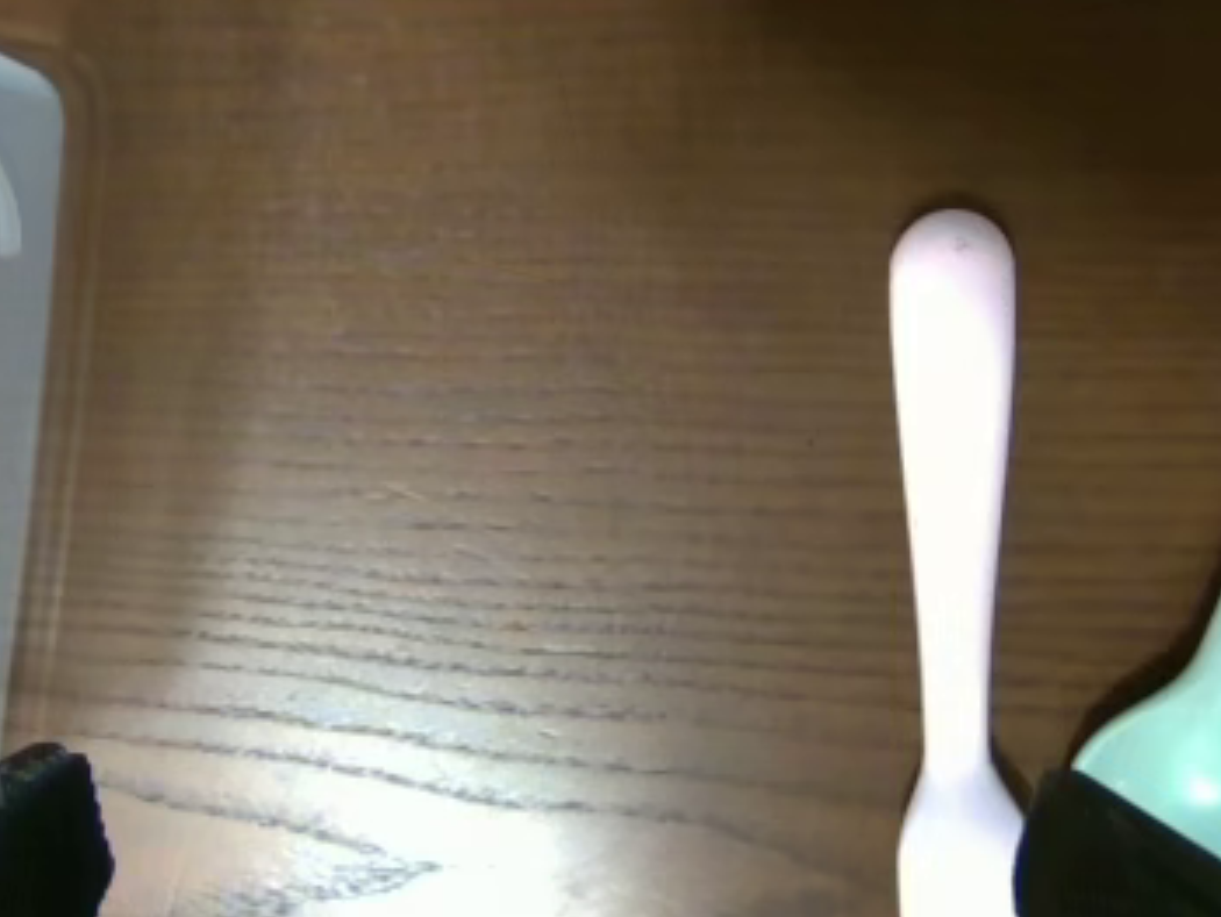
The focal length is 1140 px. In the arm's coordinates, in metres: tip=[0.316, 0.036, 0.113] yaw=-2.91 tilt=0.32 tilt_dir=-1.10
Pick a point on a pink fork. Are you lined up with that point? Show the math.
Pink fork: pixel (954, 584)
Where the gripper would land: (597, 540)
Offset right in the picture ≈ 0.067 m
Offset up in the picture ≈ -0.005 m
Picture right, in the arm's axes = (cos(yaw), sin(yaw)) = (cos(-2.91), sin(-2.91)) = (-0.973, -0.230)
Picture up, in the arm's axes = (-sin(yaw), cos(yaw)) = (0.230, -0.973)
Move = offset right * picture right + offset up * picture up = 0.067 * (-0.973, -0.230) + (-0.005) * (0.230, -0.973) = (-0.066, -0.011) m
Goal = tip + move = (0.316, 0.036) + (-0.066, -0.011) = (0.250, 0.025) m
Length of the move = sqrt((-0.066)^2 + (-0.011)^2) = 0.067 m
Lined up (within 0.02 m)? 0.067 >= 0.02, so no
